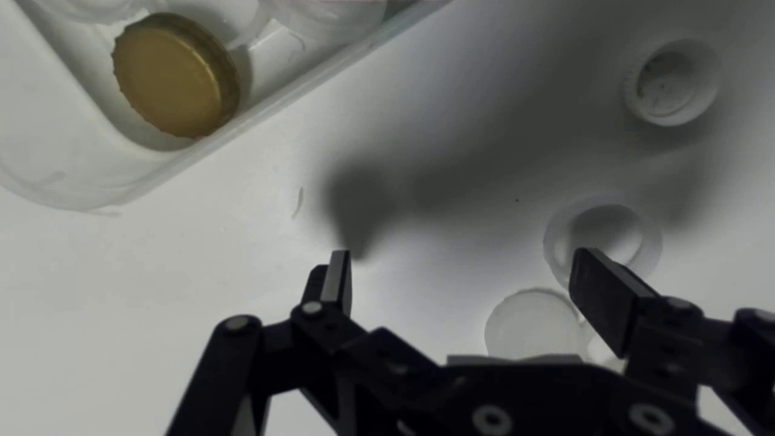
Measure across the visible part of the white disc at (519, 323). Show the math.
Real size: about 4.0 cm
Edge pixels: (485, 323), (580, 323)
Size in the image = 580 - 485 = 95 px
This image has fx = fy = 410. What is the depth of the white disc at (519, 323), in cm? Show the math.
Distance from the camera = focal length * real size / size in the image = 410 * 4.0 / 95 = 17.3 cm
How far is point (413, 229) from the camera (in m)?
0.166
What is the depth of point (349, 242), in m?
0.169
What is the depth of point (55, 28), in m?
0.145
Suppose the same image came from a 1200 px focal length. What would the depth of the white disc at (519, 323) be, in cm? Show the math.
Distance from the camera = focal length * real size / size in the image = 1200 * 4.0 / 95 = 50.5 cm
